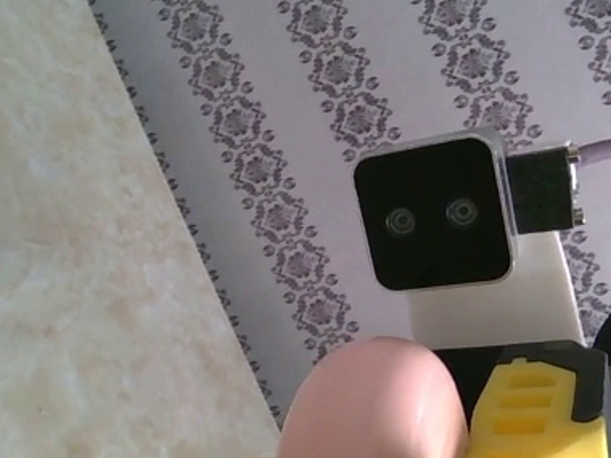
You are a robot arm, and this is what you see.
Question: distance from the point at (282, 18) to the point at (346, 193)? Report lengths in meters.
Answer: About 0.206m.

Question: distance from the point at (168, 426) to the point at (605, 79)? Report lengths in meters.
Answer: About 0.525m.

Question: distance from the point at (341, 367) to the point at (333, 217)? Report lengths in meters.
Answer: About 0.618m.

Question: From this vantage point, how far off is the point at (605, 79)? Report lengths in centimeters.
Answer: About 61.6cm.

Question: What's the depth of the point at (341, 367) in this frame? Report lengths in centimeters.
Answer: About 9.9cm.

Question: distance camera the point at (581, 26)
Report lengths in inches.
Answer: About 24.4in.

